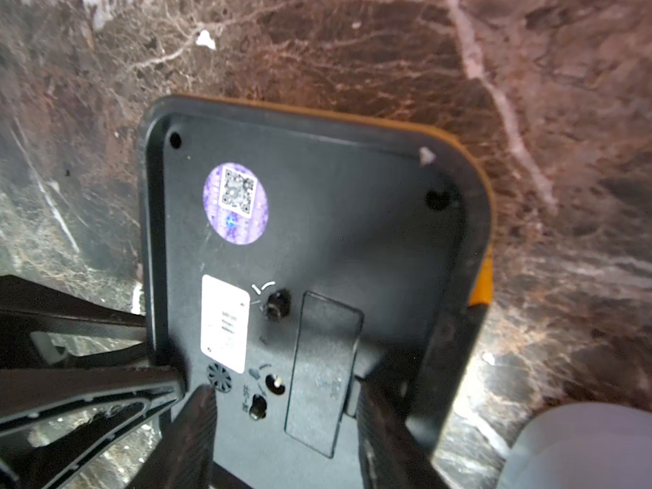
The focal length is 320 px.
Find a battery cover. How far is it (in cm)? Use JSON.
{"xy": [319, 368], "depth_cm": 9.8}
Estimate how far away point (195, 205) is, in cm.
10.3
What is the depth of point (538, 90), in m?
0.085
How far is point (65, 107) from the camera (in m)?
0.174
